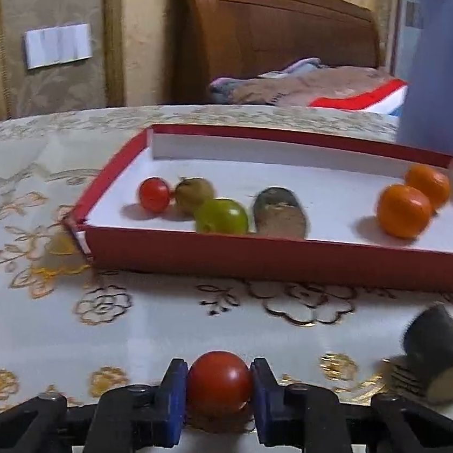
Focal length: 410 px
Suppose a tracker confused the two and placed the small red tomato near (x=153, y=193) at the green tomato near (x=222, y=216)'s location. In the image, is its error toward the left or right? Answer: right
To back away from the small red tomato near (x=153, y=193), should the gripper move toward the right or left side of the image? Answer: right
